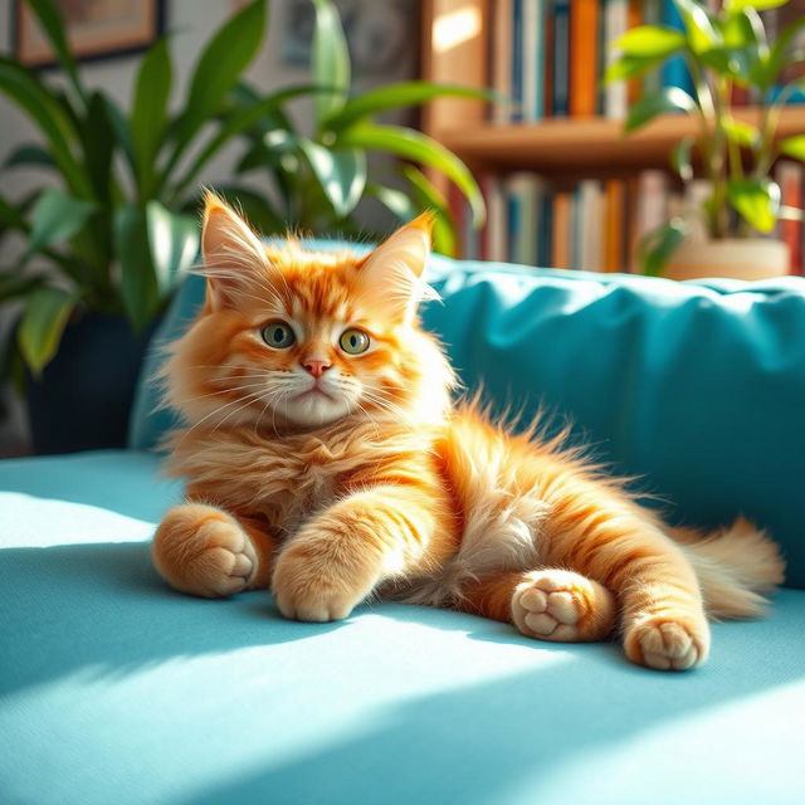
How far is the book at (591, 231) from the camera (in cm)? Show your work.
Edge pixels: (590, 180), (588, 271)
Actual size ≈ 22.7 cm
Apparent size = √((590 − 588)² + (271 − 180)²) = 91 px
Focal length ≈ 910 px
Distance from the camera = focal length × actual size ÷ apparent size = 910 × 22.7 ÷ 91 = 227.0 cm
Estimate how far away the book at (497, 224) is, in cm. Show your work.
Edge pixels: (495, 178), (494, 261)
Actual size ≈ 21.5 cm
Apparent size = √((495 − 494)² + (261 − 178)²) = 83 px
Distance from the camera = focal length × actual size ÷ apparent size = 910 × 21.5 ÷ 83 = 235.7 cm
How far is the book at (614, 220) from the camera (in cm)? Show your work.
Edge pixels: (615, 179), (613, 272)
Actual size ≈ 23.1 cm
Apparent size = √((615 − 613)² + (272 − 179)²) = 93 px
Distance from the camera = focal length × actual size ÷ apparent size = 910 × 23.1 ÷ 93 = 226.0 cm
